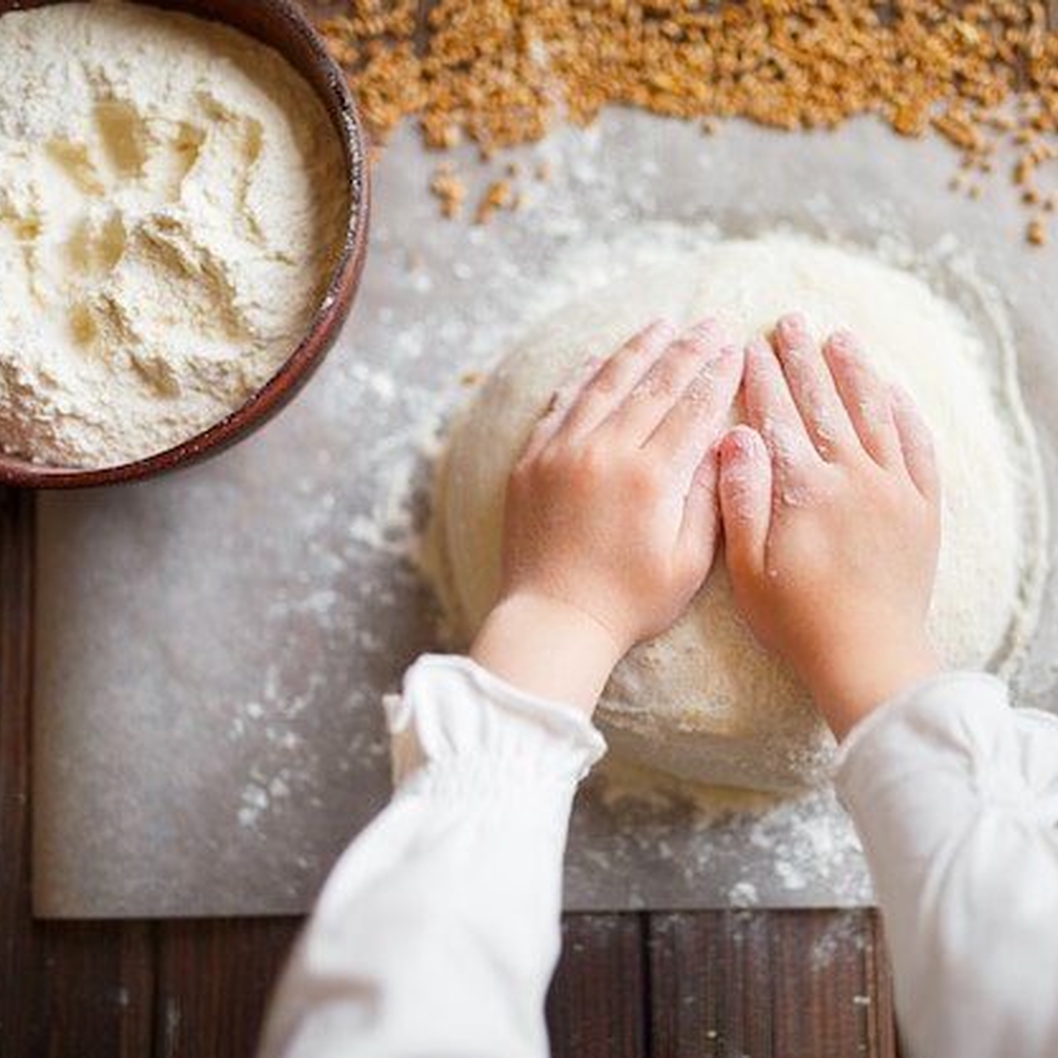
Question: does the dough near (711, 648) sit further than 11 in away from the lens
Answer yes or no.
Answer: yes

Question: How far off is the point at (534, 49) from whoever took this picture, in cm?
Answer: The point at (534, 49) sits 65.9 cm from the camera.

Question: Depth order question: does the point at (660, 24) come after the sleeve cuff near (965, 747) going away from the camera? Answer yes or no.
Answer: yes

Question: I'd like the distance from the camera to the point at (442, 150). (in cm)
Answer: The point at (442, 150) has a depth from the camera of 66.1 cm.

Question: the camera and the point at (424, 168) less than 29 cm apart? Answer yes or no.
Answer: no

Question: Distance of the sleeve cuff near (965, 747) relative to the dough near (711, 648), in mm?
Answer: The segment joining the dough near (711, 648) and the sleeve cuff near (965, 747) has a length of 97 mm.

